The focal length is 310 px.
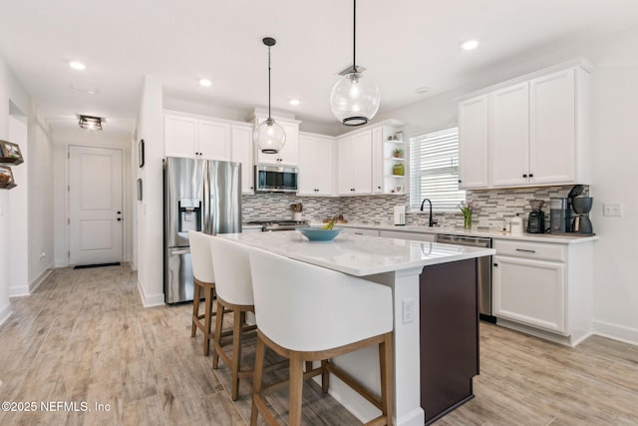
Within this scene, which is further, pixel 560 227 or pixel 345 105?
pixel 560 227

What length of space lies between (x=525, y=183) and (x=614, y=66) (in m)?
1.19

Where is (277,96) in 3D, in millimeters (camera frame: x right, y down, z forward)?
(-563, -1587, 4285)

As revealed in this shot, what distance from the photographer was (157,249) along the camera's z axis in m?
3.72

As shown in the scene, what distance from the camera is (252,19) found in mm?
2541

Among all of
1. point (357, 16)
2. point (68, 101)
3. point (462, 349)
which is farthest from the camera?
point (68, 101)

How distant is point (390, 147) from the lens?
4691 millimetres

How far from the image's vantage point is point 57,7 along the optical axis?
93.4 inches

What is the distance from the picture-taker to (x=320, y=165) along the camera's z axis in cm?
536

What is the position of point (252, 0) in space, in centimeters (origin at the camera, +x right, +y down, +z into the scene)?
(-49, -156, 231)

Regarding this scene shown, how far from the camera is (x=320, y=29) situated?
2680 millimetres

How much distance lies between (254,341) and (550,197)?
3118mm

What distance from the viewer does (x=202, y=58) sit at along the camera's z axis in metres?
3.19

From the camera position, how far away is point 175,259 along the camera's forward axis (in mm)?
3662

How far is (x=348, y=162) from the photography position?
5258mm

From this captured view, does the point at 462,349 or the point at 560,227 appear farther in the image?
the point at 560,227

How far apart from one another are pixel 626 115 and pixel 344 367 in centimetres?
314

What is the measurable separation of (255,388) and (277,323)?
18.1 inches

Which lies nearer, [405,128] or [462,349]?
[462,349]

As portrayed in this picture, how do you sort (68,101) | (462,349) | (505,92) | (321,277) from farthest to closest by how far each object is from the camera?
(68,101)
(505,92)
(462,349)
(321,277)

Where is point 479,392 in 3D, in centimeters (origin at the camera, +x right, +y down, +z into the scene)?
(98, 109, 191)

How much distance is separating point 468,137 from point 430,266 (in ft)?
7.93

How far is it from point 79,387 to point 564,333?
3536 mm
